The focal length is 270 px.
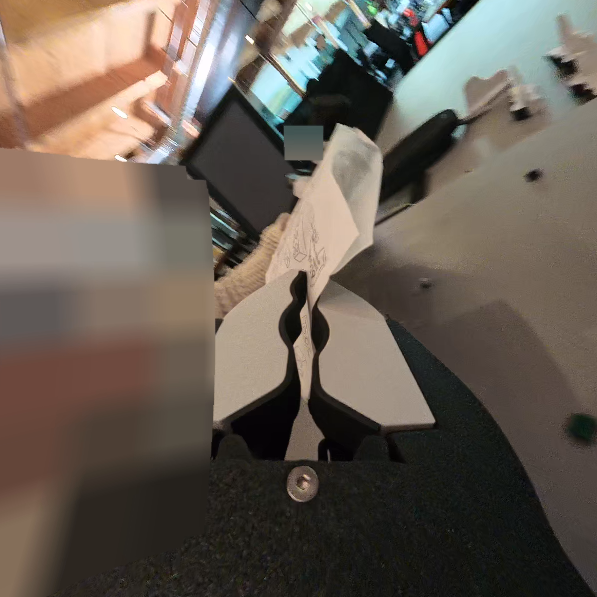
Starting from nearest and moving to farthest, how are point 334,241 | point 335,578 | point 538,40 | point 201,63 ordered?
point 335,578 < point 334,241 < point 538,40 < point 201,63

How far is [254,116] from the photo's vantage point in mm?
639

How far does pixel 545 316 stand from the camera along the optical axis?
16.8 cm

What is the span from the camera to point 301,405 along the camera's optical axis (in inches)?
12.14

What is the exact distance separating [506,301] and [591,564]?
0.459ft

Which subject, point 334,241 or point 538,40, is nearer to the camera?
point 334,241

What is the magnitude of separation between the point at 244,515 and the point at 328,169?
12.8 centimetres

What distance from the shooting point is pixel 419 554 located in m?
0.042

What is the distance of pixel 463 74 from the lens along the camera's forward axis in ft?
2.063

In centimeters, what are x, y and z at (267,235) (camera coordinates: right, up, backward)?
(-5.1, 10.7, -46.0)

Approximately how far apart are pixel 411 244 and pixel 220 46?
6095 mm

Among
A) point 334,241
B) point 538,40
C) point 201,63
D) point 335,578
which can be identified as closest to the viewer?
point 335,578

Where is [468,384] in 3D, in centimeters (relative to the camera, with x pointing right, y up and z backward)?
(11.5, -5.7, -18.1)

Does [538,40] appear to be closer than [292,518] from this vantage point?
No

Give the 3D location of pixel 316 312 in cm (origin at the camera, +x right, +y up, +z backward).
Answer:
(0.7, -0.5, -10.1)

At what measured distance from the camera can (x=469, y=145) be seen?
41.7 cm

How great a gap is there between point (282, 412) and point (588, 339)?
17.9cm

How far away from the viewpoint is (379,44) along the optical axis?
2.330 m

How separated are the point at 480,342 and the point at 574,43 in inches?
16.54

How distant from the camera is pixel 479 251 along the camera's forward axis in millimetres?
240

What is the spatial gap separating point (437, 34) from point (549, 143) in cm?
342.8

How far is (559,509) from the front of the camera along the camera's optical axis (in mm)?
120

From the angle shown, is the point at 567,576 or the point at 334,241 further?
the point at 334,241
